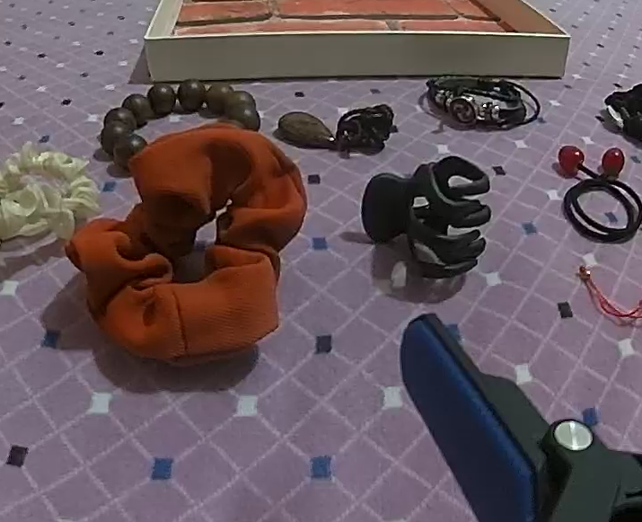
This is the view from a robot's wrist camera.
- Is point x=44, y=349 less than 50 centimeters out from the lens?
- Yes
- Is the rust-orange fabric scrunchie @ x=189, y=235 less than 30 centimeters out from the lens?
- Yes
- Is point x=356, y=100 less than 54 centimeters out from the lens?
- Yes
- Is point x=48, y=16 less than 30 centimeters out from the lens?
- No
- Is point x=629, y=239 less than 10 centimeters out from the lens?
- No
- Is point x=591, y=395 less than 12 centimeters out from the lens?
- No
